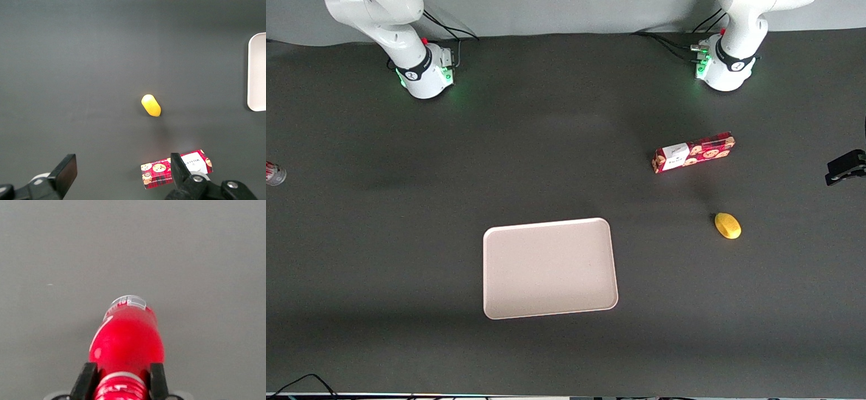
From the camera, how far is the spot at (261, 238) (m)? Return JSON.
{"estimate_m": 0.548}
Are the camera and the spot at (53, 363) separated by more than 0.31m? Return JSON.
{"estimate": true}
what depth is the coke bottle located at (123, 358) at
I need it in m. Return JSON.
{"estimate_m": 0.149}
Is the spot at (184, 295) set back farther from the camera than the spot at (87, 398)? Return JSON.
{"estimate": true}
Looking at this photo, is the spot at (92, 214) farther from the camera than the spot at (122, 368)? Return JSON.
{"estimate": true}
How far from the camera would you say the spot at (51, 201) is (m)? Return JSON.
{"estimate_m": 0.537}
